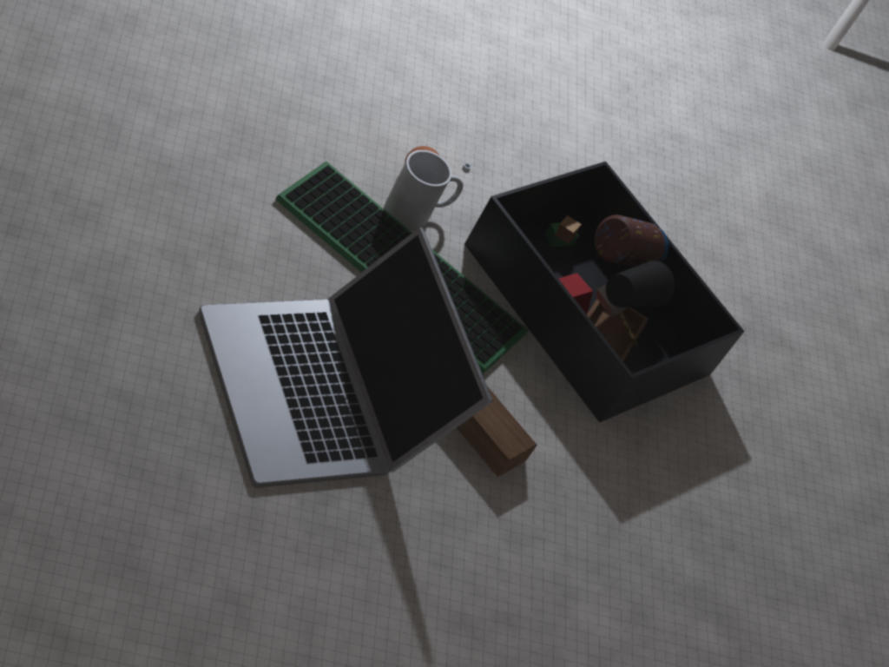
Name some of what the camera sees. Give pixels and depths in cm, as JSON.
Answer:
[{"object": "cup", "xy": [642, 286], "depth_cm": 275.9}, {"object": "laptop", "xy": [347, 373], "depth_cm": 262.5}]

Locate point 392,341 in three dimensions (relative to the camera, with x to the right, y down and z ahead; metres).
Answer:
(-0.076, 0.012, 2.601)

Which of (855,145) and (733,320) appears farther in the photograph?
(855,145)

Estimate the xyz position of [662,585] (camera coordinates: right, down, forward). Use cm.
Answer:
(32.2, 37.2, 260.8)

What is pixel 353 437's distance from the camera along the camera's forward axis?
8.388 feet

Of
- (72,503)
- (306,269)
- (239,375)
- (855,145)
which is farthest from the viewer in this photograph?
(855,145)

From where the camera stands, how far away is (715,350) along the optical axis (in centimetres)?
282.1

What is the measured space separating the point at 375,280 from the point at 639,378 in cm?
43.0

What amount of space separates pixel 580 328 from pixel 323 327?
0.399 m

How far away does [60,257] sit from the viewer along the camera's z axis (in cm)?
258.2

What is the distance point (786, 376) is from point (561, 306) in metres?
0.468

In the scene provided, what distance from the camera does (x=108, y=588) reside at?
2.279m

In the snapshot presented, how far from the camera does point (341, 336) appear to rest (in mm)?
2666

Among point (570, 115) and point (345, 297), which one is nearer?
point (345, 297)

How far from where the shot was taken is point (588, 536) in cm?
261.5

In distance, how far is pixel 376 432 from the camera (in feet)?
8.452

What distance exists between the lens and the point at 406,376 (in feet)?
8.426

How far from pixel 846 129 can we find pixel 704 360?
0.870 metres
